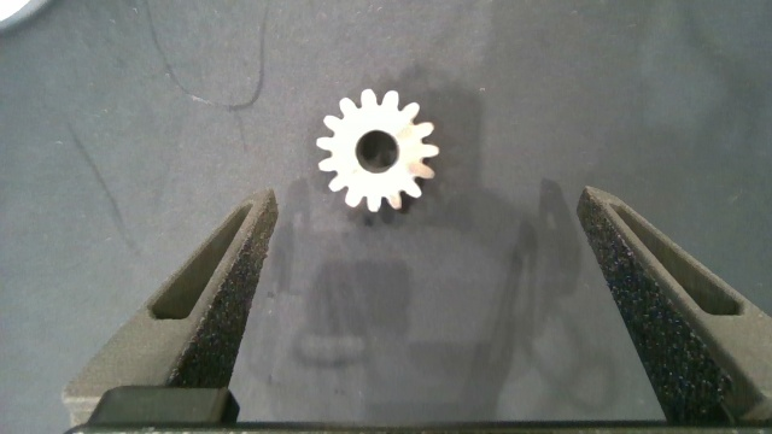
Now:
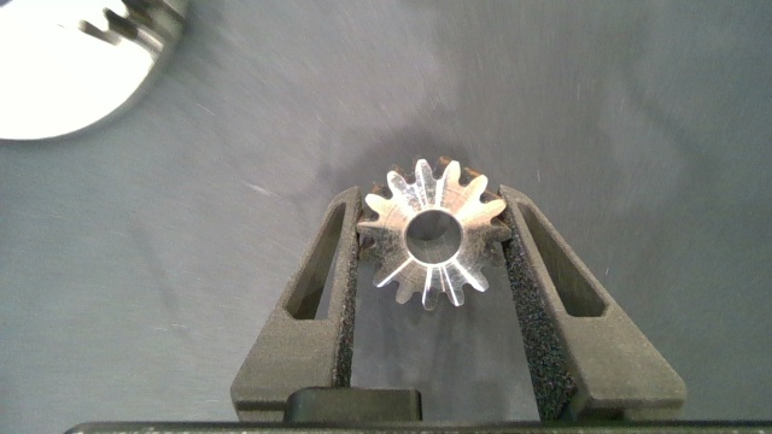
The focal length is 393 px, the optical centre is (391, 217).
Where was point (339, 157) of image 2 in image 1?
[280, 65]
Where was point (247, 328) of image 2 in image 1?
[196, 240]
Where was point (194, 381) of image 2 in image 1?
[148, 289]
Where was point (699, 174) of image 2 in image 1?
[652, 93]
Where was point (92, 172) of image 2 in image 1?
[18, 74]
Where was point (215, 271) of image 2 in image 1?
[159, 183]
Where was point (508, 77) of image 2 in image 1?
out of view
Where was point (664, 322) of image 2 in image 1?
hidden
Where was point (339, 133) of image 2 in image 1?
[279, 38]
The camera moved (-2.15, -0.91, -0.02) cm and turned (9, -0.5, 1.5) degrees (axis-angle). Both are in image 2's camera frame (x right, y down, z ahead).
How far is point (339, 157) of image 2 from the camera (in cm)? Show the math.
Match in image 1: (280, 65)
Lens distortion: small
With the camera's turn undone = (280, 65) rotated by (-9, 0.5, -1.5) degrees = (286, 135)
Parallax in x = 286 - 339 = -53 px
Pixels from centre = 286 - 391 = -105 px
Depth = (focal length * move right - pixels from centre * move ahead) / parallax = (393 * (-2.15) - (-105) * (-0.02)) / (-53) = (-844.95 - 2.1) / (-53) = -847.05 / (-53) = 16.0 cm
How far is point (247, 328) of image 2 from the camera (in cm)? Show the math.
Match in image 1: (196, 240)
Lens distortion: small
With the camera's turn undone = (196, 240) rotated by (-9, 0.5, -1.5) degrees = (197, 308)
Parallax in x = 197 - 247 = -50 px
Pixels from centre = 197 - 391 = -194 px
Depth = (focal length * move right - pixels from centre * move ahead) / parallax = (393 * (-2.15) - (-194) * (-0.02)) / (-50) = (-844.95 - 3.88) / (-50) = -848.83 / (-50) = 17.0 cm
